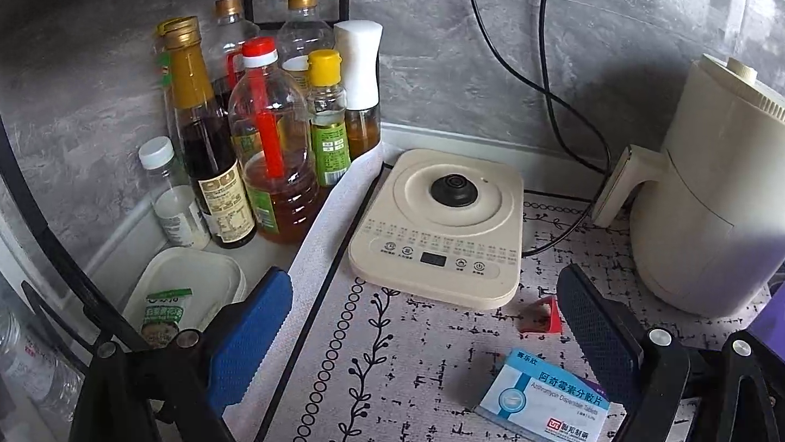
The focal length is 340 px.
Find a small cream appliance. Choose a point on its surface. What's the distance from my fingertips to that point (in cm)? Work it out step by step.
Where the fingertips would meet: pixel (421, 263), depth ~ 13.1 cm
Small cream appliance: pixel (439, 233), depth ~ 34.7 cm
Forward = object depth - fingertip depth = 34.7 - 13.1 = 21.6 cm
Right of the fingertips ~ 1.8 cm
Down from the fingertips ~ 2.6 cm
Straight-line distance = sqrt(forward**2 + right**2 + down**2) = sqrt(21.6**2 + 1.8**2 + 2.6**2) = 21.8 cm
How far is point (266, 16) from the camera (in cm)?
40.7
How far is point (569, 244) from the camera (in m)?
0.379
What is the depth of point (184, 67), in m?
0.226
